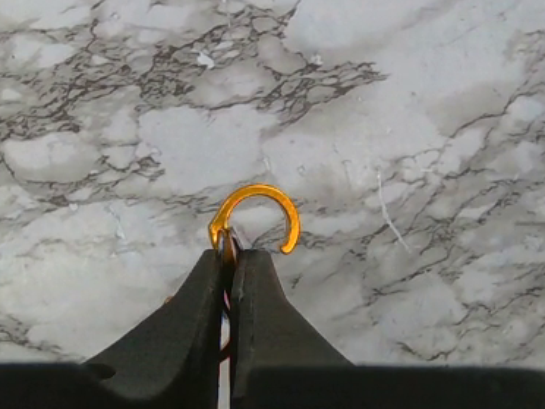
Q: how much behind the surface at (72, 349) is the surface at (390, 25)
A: My estimate is 5.3 cm.
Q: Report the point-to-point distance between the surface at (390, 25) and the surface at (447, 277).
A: That's roughly 13.2 cm.
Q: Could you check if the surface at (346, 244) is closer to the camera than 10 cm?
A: No
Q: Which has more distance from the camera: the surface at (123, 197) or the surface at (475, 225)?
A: It's the surface at (475, 225).
